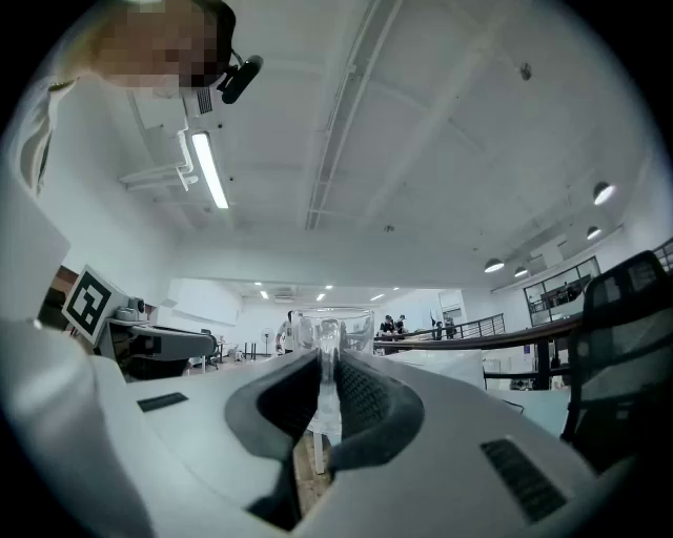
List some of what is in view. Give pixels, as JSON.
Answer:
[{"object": "cup", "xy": [331, 331]}]

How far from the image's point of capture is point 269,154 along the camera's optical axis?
1911 mm

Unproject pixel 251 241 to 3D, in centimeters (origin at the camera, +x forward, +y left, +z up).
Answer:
(313.0, 177.6, 60.4)

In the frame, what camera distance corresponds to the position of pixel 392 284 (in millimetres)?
3651

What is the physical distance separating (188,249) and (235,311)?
3301 millimetres

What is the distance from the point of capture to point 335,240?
3576mm

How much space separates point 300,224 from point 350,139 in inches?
77.51

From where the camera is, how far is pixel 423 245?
411.0cm

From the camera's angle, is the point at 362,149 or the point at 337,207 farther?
the point at 337,207

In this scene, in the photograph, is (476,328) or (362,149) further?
(476,328)

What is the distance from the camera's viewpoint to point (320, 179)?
2.327m

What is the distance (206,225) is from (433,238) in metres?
5.874

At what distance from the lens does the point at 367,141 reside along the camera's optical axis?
1.889 m

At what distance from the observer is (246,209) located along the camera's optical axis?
2864 mm

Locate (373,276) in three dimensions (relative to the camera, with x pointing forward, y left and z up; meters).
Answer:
(3.625, -0.901, -0.175)

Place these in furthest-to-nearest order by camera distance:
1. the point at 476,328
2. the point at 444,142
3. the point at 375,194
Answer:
1. the point at 476,328
2. the point at 375,194
3. the point at 444,142

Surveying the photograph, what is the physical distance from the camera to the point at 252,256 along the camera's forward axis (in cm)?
305.2

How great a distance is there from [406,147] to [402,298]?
15.727ft
